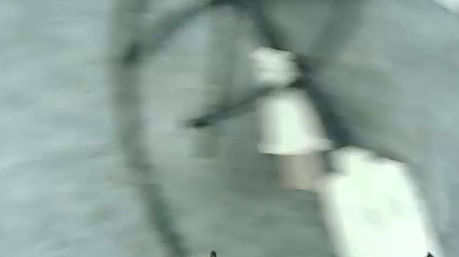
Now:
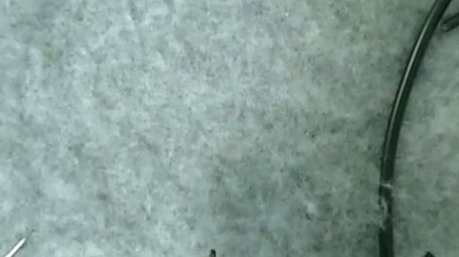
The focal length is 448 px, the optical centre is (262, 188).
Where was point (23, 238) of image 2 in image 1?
out of view
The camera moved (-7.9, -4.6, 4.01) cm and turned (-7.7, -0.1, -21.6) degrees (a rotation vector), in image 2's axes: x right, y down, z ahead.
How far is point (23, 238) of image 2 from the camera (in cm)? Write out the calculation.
Match in image 1: out of view, so can't triangulate
Depth ≈ 13.2 cm
